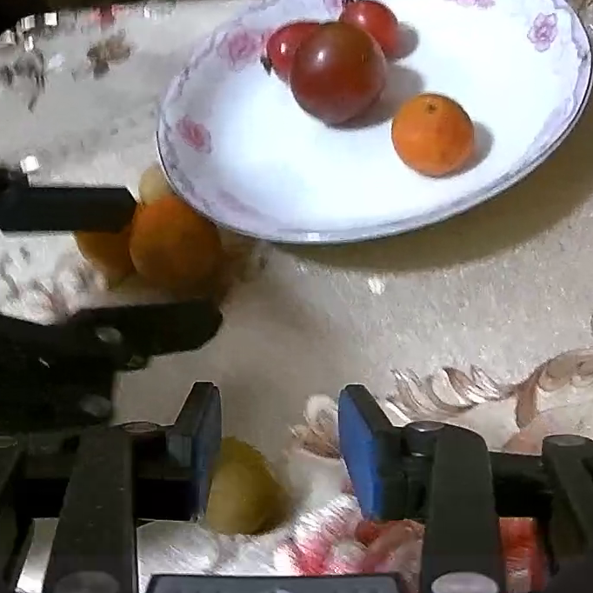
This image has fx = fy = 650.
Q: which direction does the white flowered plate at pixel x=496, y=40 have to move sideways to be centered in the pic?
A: left
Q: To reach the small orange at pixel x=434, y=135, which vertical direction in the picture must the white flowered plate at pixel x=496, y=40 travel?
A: down
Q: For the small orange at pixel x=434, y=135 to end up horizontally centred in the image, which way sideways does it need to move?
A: left
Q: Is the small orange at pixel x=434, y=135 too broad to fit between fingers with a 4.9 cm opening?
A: no
